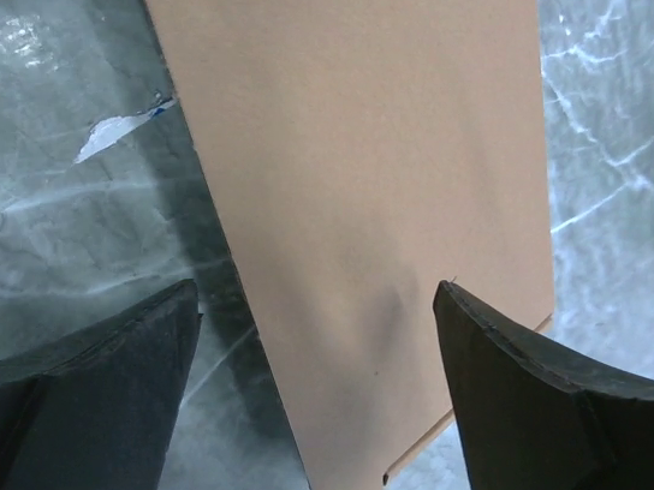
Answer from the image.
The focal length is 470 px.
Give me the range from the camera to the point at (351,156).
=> ~146 mm
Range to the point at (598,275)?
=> ~348 mm
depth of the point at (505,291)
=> ~211 mm
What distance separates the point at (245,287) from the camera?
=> ~130 mm
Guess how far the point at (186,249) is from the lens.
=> ~152 mm
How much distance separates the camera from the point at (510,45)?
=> ~185 mm
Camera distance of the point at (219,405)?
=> ~169 mm
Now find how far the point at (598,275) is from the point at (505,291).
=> ~183 mm
